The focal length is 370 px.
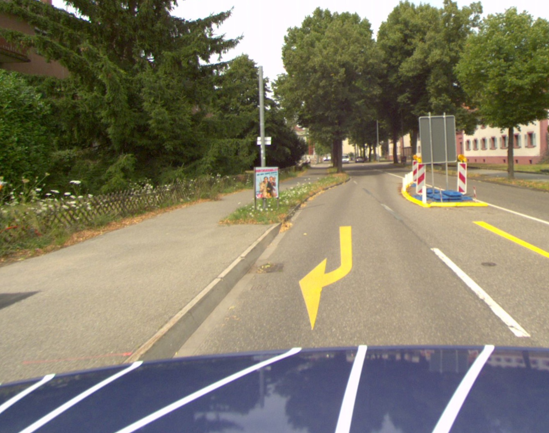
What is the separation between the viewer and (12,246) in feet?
24.3

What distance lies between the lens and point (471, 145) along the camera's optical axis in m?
51.4

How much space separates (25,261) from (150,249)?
1.68 metres

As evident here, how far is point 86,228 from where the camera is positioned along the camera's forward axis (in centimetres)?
921

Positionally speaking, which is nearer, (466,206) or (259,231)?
(259,231)

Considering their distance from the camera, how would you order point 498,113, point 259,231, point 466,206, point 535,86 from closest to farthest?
point 259,231
point 466,206
point 535,86
point 498,113

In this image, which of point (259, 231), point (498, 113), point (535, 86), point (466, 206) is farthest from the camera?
point (498, 113)

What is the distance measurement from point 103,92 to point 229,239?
1215cm

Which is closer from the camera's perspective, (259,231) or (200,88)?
(259,231)

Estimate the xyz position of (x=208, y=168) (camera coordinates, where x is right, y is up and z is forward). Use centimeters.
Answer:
(-257, 211, 1686)

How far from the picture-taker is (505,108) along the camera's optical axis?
57.1ft

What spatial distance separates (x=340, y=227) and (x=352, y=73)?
2308 centimetres

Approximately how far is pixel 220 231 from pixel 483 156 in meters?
49.4

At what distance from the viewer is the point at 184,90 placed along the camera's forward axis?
17721 mm

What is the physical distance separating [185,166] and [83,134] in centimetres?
393

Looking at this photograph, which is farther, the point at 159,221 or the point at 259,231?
the point at 159,221

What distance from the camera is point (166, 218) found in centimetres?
1139

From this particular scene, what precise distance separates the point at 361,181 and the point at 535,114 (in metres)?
10.9

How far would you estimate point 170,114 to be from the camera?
16.9 metres

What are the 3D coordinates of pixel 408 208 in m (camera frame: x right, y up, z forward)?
(4.16, 0.20, 11.10)

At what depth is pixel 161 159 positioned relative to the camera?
17.7m

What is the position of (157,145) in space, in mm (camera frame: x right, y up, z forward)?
(-4636, 3035, 16912)

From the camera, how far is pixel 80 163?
1680cm
